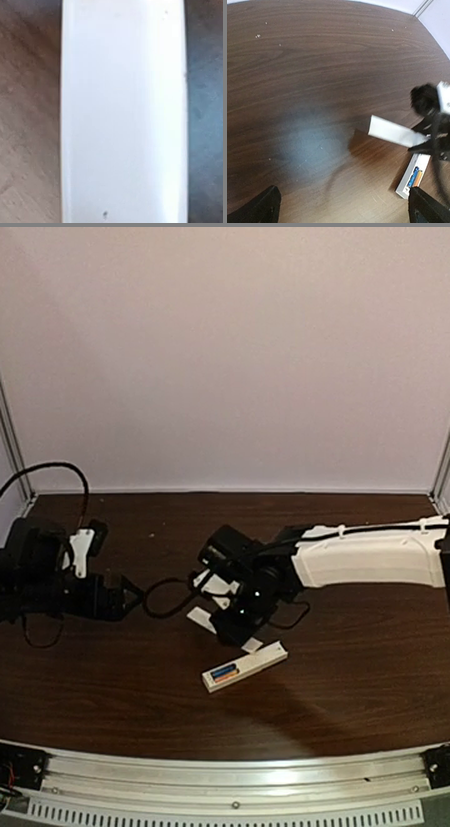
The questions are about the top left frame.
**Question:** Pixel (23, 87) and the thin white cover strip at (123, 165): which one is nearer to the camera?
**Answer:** The thin white cover strip at (123, 165) is closer.

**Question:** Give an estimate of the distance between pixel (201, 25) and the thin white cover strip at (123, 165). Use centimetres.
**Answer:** Close to 6.5 cm.

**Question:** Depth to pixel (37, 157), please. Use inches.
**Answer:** Roughly 4.9 in from the viewpoint.

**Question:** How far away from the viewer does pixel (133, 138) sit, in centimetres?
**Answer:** 7.8 cm or so.

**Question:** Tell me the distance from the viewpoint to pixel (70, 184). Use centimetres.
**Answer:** Depth: 7.8 cm.

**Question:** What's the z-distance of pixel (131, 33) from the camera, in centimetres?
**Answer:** Its depth is about 7.9 cm.

